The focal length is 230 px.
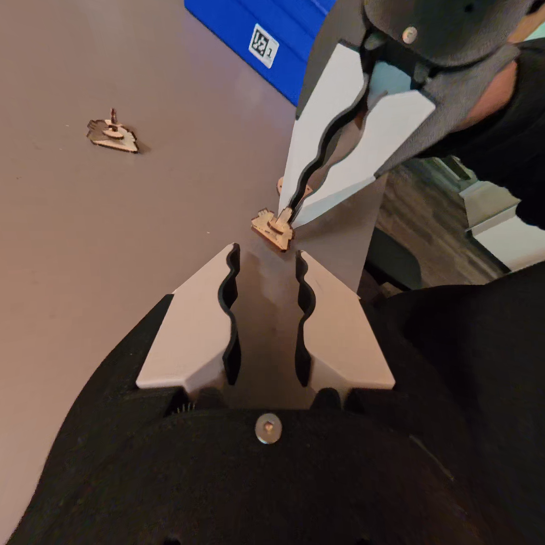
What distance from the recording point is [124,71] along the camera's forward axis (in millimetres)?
222

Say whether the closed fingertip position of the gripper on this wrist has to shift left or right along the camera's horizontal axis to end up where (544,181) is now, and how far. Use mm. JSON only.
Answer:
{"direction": "right", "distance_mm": 270}

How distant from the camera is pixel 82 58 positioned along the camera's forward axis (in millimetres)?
204

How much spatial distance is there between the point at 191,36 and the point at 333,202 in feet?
1.159

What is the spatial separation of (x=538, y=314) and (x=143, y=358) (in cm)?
26.3

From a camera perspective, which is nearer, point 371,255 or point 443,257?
point 371,255

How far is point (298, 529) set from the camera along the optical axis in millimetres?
38

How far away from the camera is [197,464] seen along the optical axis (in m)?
0.045

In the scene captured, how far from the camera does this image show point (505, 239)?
2.349 meters

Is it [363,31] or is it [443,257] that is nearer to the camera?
[363,31]

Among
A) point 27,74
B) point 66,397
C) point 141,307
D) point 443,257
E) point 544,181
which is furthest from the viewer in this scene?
point 443,257

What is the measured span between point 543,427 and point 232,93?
1.390ft

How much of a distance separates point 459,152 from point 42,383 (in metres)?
0.351

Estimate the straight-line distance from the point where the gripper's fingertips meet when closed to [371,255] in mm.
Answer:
274

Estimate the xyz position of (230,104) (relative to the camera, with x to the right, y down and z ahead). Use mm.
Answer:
(-52, -207, 281)

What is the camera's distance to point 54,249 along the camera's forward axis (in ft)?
0.430

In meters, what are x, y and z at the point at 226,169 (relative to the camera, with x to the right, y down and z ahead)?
(-0.045, -0.102, 0.227)

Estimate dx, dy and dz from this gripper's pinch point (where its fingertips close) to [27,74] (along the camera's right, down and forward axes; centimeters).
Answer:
(-18.4, -13.5, 2.0)

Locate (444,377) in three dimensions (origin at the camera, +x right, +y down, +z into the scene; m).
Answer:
(0.138, 0.084, 0.183)

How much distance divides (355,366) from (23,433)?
0.457 ft

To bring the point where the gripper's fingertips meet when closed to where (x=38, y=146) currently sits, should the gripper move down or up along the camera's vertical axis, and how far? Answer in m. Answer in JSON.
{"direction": "up", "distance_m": 0.070}

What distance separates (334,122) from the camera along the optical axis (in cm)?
13.5

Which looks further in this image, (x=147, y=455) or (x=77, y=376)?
(x=77, y=376)

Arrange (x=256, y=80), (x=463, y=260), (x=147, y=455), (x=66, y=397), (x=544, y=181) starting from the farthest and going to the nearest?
(x=463, y=260)
(x=256, y=80)
(x=544, y=181)
(x=66, y=397)
(x=147, y=455)

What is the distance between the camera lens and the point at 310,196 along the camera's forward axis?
147 millimetres

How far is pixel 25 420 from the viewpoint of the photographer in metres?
0.099

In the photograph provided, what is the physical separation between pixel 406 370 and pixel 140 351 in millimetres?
80
